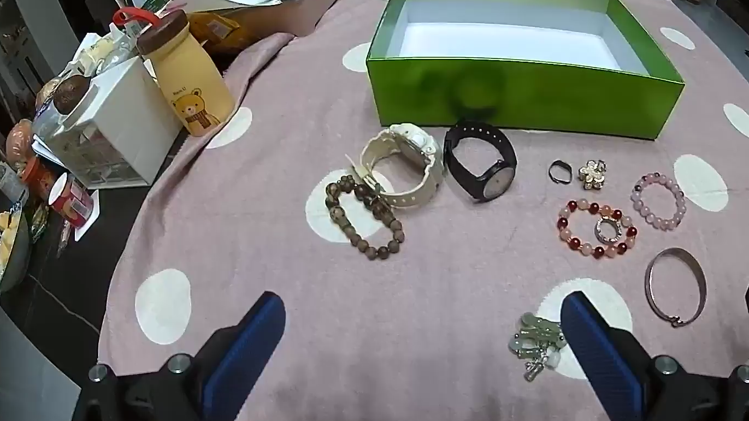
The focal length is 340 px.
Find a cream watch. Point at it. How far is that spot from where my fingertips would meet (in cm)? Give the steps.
Where the fingertips would meet: at (420, 285), depth ≈ 13.1 cm
Cream watch: at (404, 138), depth ≈ 24.1 cm
Forward = object depth − fingertip depth = 24.1 − 13.1 = 11.0 cm
Right of the fingertips ≈ -1.2 cm
Down from the fingertips ≈ -7.8 cm
Distance = √(forward² + right² + down²) = √(11.0² + (-1.2)² + (-7.8)²) = 13.5 cm
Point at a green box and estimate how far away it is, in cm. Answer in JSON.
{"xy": [577, 74], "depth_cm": 22.9}
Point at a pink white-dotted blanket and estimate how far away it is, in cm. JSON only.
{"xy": [392, 397], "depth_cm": 17.7}
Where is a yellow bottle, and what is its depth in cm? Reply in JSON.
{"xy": [192, 84], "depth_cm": 27.8}
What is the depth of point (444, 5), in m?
0.381
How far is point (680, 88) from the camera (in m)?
0.216
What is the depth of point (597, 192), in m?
0.247
